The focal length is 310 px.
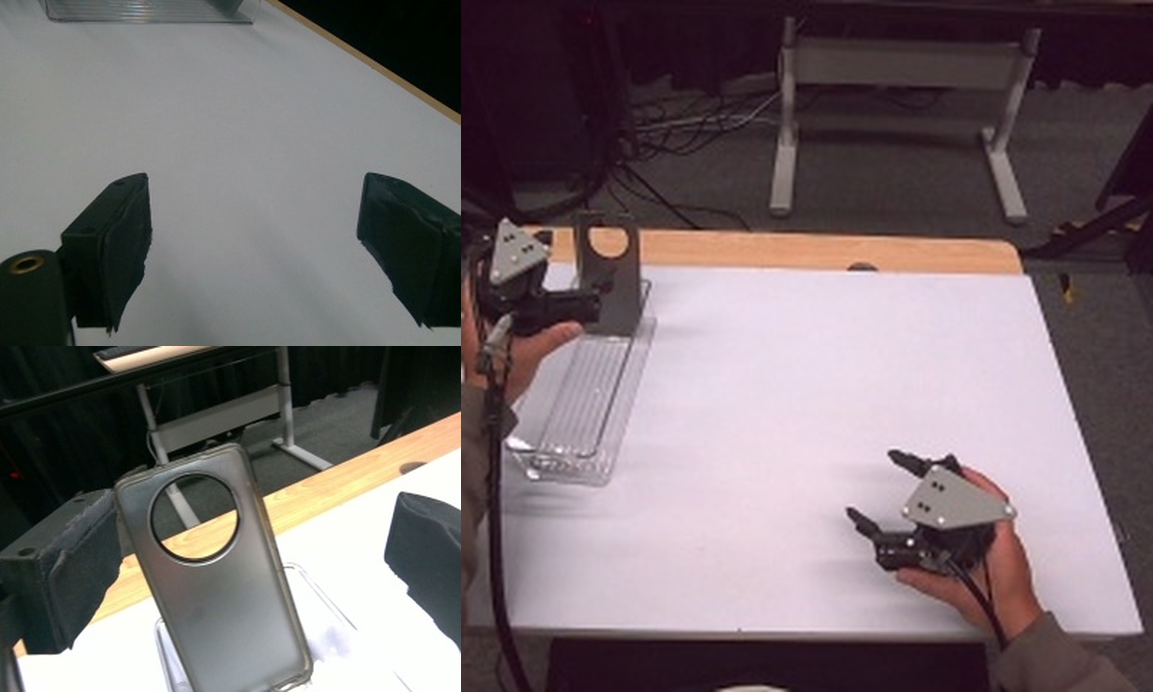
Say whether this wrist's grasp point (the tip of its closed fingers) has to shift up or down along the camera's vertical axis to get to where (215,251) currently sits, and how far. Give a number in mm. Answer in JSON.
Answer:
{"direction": "down", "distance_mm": 35}

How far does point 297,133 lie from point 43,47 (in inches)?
8.66

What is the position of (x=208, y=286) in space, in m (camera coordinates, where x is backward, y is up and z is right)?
(-0.151, -0.054, -0.011)

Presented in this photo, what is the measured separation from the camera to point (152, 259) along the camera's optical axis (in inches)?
5.99

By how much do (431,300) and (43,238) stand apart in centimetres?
15.2

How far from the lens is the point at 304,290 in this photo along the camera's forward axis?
16.3 centimetres

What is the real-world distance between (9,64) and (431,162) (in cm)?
36.0

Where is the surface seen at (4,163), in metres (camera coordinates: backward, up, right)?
(-0.167, 0.005, -0.122)

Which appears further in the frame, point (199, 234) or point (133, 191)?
point (199, 234)

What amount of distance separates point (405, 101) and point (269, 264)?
30.9cm

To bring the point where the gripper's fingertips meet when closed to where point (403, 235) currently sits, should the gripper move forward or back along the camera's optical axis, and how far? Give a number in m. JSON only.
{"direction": "back", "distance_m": 0.034}

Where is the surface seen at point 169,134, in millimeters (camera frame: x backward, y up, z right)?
(-219, 27, -43)

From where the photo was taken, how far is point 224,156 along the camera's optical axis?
21.9 cm

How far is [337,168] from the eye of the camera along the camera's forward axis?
0.245 metres

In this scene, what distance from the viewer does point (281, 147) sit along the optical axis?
0.244 meters

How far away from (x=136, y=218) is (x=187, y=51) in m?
0.271

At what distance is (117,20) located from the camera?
31.7 cm

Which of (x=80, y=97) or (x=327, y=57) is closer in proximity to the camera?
(x=80, y=97)

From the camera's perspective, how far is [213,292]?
0.150m

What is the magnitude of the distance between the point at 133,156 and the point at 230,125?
85 mm

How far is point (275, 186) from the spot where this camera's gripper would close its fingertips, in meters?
0.102

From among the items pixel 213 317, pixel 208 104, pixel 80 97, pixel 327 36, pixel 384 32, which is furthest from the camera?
pixel 384 32

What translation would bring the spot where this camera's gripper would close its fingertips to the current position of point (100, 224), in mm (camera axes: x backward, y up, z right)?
(46, -4, -35)

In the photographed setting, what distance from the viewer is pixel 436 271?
69 mm

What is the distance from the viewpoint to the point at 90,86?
0.233 m

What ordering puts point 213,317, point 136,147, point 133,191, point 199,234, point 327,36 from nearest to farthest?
point 133,191
point 213,317
point 199,234
point 136,147
point 327,36

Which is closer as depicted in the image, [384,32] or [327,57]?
[327,57]
